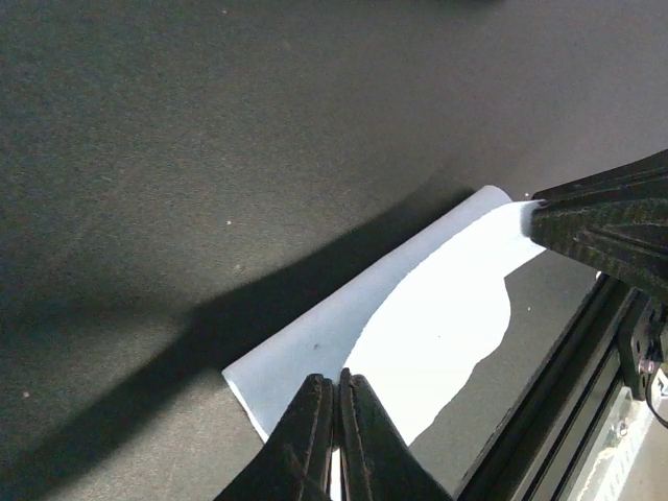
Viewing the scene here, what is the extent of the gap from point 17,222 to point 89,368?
0.036 m

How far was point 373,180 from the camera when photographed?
0.147 metres

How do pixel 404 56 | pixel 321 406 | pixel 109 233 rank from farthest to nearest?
pixel 404 56 > pixel 109 233 > pixel 321 406

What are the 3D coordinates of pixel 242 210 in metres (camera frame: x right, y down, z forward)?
(-0.026, -0.012, 0.117)

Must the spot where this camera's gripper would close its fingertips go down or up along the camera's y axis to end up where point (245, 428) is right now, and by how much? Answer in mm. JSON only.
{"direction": "down", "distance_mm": 19}

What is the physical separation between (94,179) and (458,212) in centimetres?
12.9

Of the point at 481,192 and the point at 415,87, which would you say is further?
the point at 481,192

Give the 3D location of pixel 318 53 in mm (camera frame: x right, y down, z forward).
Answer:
(-5, -64, 130)

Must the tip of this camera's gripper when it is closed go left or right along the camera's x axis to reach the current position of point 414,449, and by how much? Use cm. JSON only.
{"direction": "right", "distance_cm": 3.2}

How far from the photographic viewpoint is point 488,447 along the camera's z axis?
212 mm

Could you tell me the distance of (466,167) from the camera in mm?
180

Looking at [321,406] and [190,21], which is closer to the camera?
[321,406]

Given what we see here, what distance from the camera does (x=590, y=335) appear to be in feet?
0.915

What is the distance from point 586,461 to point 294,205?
277 millimetres

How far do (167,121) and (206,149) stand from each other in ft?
0.038

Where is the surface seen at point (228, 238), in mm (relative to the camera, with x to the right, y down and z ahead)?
(-30, -4, 115)

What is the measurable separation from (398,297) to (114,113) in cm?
9.3

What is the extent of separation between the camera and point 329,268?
137 millimetres

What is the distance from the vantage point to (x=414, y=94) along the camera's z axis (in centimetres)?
15.7

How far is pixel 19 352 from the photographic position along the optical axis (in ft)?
0.286

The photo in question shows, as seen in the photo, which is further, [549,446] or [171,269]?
[549,446]

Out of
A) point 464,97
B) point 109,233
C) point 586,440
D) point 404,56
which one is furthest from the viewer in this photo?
point 586,440

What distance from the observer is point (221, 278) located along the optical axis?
11.4 cm

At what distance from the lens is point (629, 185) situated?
0.424 ft

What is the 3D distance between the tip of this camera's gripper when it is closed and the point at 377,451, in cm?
3.7

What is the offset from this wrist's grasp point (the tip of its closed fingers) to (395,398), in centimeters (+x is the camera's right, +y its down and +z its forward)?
(2.0, 1.8, 4.8)

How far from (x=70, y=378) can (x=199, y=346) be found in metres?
0.030
